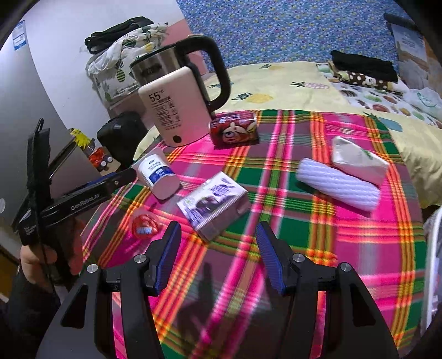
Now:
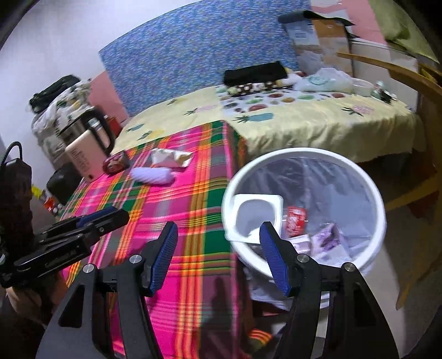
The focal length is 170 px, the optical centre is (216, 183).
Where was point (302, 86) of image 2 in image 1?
[413, 100]
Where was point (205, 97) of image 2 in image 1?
[308, 71]
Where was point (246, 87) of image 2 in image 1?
[359, 78]
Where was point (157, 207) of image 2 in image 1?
[360, 255]
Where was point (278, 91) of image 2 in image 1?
[390, 95]
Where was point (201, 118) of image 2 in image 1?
[321, 97]
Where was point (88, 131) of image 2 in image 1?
[187, 69]
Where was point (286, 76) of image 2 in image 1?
[397, 81]
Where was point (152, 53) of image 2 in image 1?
[245, 9]
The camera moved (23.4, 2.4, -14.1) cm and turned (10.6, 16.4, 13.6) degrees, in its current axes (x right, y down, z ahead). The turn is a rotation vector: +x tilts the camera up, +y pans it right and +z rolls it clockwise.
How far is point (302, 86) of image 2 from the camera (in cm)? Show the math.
In image 1: (413, 100)
Lens distortion: too large to triangulate
Depth ≈ 76.4 cm
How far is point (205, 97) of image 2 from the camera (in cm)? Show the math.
In image 1: (308, 71)
Lens distortion: too large to triangulate
Depth ≈ 113.0 cm
